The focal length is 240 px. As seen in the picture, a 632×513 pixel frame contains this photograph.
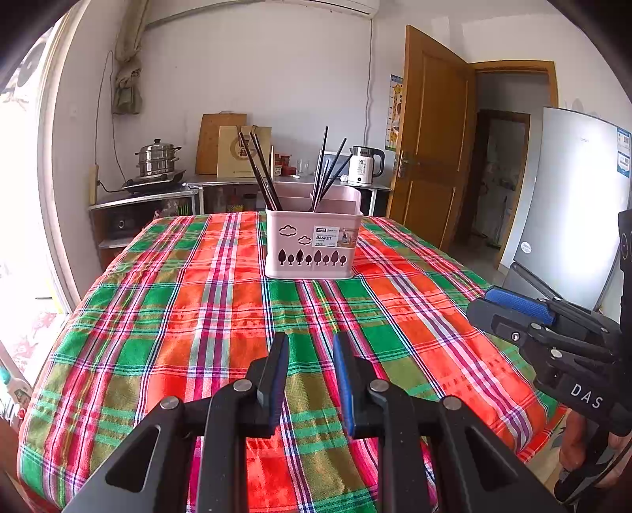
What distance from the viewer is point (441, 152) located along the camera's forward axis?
1.388m

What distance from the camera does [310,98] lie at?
4.512 ft

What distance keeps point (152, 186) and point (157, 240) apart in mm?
841

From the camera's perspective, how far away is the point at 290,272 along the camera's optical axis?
1.269 feet

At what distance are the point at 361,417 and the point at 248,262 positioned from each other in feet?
1.250

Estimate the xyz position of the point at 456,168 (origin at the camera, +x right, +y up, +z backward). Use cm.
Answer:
(111.4, 83.9, -150.8)

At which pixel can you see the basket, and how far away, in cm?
(311, 244), 36.9 cm

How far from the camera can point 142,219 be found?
3.808 feet

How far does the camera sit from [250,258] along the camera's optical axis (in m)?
0.428

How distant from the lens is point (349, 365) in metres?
0.083

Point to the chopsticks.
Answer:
(267, 177)

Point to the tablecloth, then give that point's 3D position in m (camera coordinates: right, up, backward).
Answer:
(177,315), at (-0.175, -0.051, -0.277)

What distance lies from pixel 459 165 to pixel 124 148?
2.505 metres

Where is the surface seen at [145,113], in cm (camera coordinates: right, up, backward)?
(-115.9, 112.6, -108.8)

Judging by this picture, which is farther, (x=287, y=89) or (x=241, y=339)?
(x=287, y=89)

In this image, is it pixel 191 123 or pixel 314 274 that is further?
pixel 191 123

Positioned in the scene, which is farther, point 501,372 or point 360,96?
point 360,96

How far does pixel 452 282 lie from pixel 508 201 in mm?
3999

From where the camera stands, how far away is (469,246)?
2.888m

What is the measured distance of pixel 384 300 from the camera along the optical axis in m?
0.355
